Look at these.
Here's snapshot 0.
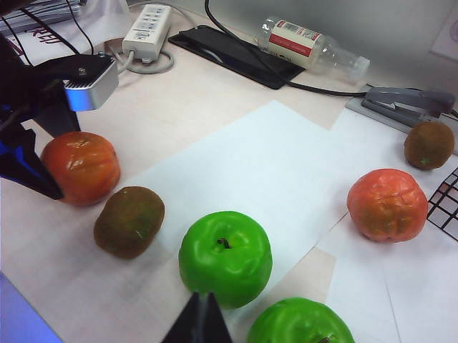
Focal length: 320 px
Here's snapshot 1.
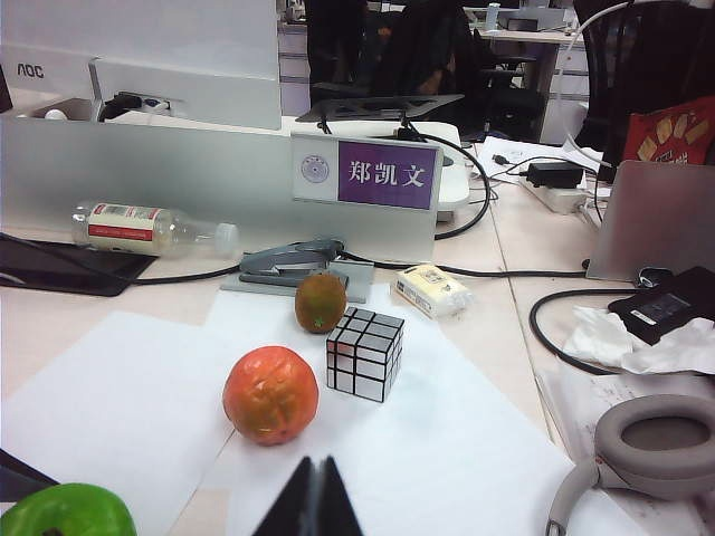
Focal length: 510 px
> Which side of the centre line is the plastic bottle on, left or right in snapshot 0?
Right
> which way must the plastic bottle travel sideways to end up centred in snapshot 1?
Right
